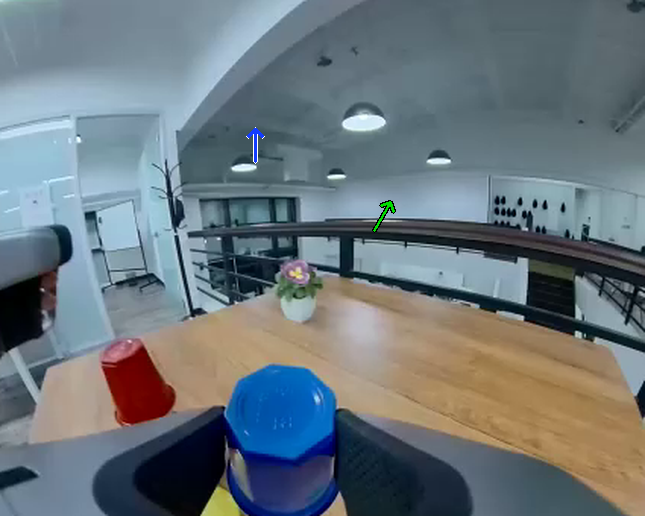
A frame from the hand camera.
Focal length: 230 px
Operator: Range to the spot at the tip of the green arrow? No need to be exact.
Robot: approximately 6.09m
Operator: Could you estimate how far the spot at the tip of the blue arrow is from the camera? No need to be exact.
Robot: approximately 4.79m
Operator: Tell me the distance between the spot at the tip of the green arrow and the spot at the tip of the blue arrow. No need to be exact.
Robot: approximately 3.70m
